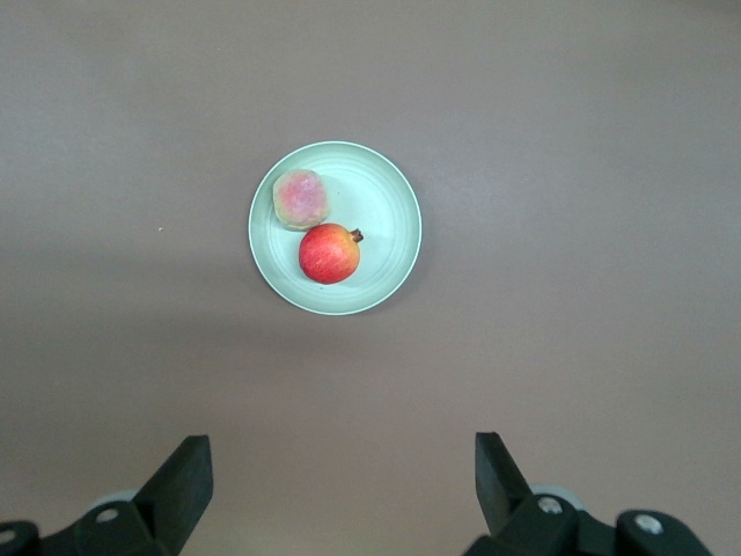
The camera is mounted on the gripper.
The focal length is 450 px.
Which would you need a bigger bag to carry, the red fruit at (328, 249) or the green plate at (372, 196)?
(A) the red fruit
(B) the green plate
(B) the green plate

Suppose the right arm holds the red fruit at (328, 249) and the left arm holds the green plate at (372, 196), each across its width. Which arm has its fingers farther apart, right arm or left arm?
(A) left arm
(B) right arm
(A) left arm

